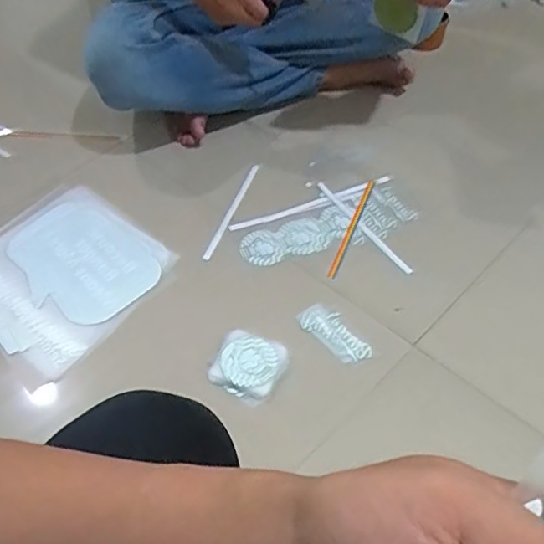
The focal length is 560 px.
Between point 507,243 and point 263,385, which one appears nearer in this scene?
point 263,385

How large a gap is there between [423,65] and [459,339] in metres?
0.663

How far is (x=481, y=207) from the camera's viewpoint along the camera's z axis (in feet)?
2.902

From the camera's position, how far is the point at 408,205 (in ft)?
2.913

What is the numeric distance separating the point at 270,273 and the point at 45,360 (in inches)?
12.83

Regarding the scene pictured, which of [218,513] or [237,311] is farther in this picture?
[237,311]

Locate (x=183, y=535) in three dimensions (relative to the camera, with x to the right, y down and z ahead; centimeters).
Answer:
(-3.9, 11.8, 24.1)

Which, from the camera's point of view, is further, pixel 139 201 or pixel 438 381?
pixel 139 201

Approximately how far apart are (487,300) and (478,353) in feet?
0.282

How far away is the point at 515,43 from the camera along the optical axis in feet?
4.118

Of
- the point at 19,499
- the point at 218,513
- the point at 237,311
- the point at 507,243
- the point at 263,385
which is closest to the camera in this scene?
the point at 218,513

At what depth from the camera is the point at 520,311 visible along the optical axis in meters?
0.751

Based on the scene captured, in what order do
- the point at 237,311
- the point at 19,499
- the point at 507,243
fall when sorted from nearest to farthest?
the point at 19,499 < the point at 237,311 < the point at 507,243

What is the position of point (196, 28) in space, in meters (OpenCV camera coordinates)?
(-0.121, -0.384, 0.908)

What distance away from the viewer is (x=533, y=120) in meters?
1.071

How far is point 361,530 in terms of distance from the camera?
185mm

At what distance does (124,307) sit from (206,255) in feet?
0.470

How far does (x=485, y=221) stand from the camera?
863mm

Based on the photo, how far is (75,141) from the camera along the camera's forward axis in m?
0.951

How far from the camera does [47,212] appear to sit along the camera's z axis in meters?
0.856

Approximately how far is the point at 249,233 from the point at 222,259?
6.3 cm

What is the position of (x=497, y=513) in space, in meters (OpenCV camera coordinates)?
(0.071, 0.077, 0.179)

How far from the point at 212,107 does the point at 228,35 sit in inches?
4.89
